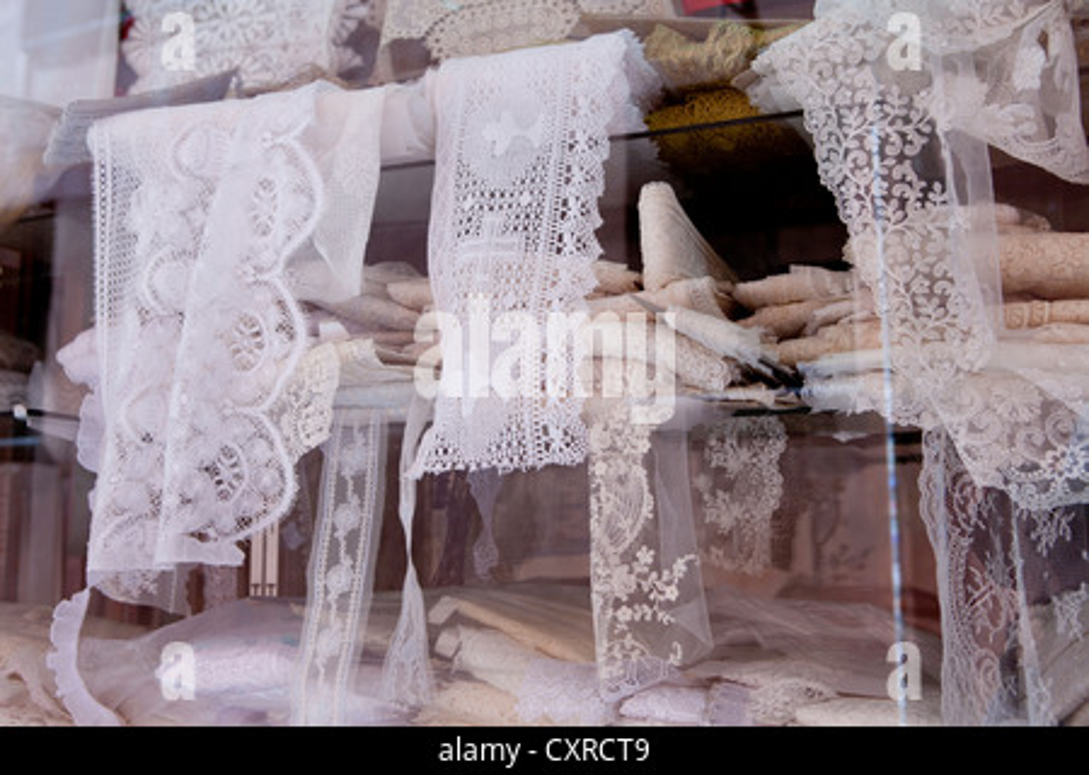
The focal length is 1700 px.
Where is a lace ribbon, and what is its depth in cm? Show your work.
Location: (211, 323)
Edge pixels: (153, 604), (269, 95)
Span in pixels = √((269 − 153)² + (604 − 95)²) = 522 px
Actual span ≈ 39.1 cm
Distance = focal length × actual span / span in pixels = 1700 × 39.1 / 522 = 127.3 cm
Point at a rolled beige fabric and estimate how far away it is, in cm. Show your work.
Location: (794, 286)
Edge pixels: (734, 296), (855, 279)
Span in pixels = √((855 − 734)² + (296 − 279)²) = 122 px
Actual span ≈ 9.2 cm
Distance = focal length × actual span / span in pixels = 1700 × 9.2 / 122 = 128.2 cm
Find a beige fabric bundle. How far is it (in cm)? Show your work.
Location: (673, 243)
Edge pixels: (642, 190), (729, 286)
Span in pixels = √((729 − 642)² + (286 − 190)²) = 130 px
Actual span ≈ 9.8 cm
Distance = focal length × actual span / span in pixels = 1700 × 9.8 / 130 = 128.2 cm
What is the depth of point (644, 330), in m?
1.224
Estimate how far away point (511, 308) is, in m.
1.220
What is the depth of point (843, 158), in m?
1.194
